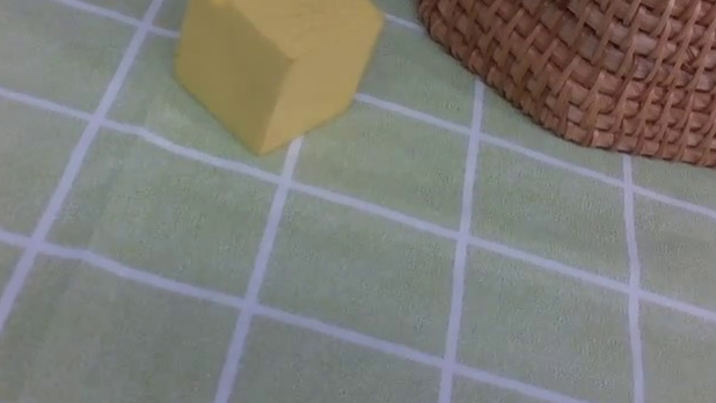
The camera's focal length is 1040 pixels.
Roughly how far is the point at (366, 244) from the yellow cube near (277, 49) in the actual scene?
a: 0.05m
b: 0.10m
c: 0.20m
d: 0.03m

a: 0.05m

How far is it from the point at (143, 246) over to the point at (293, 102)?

0.05m

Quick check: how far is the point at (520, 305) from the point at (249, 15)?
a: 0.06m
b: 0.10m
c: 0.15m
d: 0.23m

b: 0.10m

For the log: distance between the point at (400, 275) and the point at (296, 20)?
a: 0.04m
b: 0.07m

b: 0.07m

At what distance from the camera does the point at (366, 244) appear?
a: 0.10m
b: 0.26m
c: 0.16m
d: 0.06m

b: 0.26m

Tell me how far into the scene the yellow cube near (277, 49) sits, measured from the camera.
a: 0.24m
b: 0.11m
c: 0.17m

a: 0.24m

